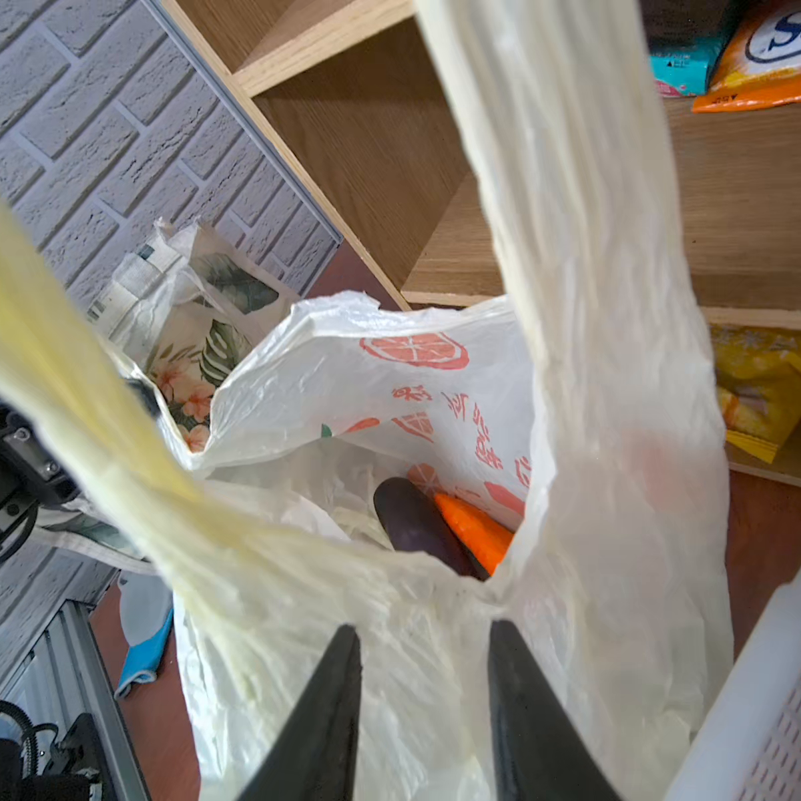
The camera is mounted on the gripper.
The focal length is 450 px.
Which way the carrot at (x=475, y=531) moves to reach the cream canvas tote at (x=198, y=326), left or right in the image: left.
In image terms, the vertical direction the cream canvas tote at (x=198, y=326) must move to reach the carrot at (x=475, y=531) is down.
